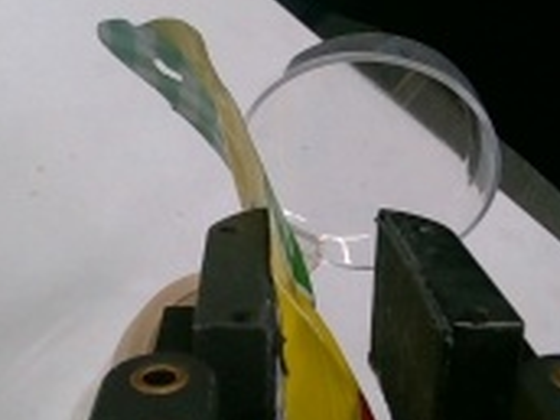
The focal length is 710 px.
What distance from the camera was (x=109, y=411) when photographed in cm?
6.7

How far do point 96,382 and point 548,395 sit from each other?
0.254 m

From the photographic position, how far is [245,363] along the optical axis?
7.8 cm

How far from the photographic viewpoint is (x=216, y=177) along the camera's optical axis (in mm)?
382

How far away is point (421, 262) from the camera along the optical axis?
0.305 feet

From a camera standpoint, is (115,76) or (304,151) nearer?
(304,151)

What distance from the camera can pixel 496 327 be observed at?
78 millimetres

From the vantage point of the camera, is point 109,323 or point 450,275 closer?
point 450,275

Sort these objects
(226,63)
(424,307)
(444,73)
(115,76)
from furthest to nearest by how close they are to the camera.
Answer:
(226,63)
(115,76)
(444,73)
(424,307)

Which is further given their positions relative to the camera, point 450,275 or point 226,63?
point 226,63

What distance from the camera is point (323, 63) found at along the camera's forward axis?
0.201 m

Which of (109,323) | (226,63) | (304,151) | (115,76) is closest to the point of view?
(304,151)

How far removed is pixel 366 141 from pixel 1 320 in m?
0.172

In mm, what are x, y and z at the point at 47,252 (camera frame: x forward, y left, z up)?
(317, 106, -19)

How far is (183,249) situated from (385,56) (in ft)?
0.599

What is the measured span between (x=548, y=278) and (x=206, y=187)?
23.0cm

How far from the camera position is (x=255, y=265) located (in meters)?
0.093

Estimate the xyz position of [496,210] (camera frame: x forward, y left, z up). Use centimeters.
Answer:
(46.4, -14.0, -0.1)

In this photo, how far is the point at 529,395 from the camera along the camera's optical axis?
7.2cm

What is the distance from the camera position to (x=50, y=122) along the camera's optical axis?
355 mm

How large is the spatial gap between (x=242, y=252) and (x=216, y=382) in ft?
0.090

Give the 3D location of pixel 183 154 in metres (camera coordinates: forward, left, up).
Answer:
(0.381, 0.052, 0.029)
